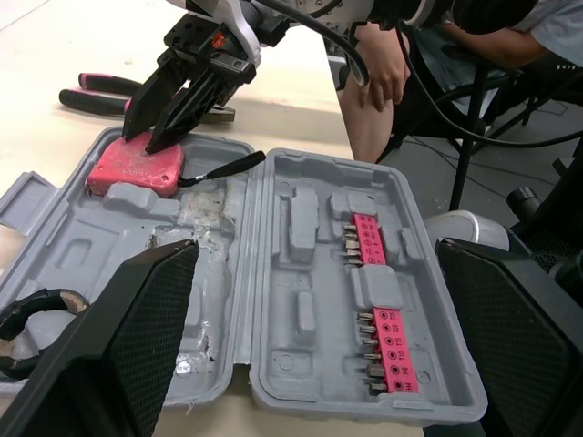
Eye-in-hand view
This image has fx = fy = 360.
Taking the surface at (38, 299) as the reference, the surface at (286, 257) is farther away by 1.9 in.
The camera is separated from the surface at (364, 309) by 8.1 in.
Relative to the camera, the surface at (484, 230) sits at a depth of 13.3 in.
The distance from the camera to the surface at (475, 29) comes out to 10.8 in.
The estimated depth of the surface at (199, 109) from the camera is 10.5 in.
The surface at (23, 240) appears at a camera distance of 8.4 in.
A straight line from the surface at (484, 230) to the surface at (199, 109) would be 10.8 in long.
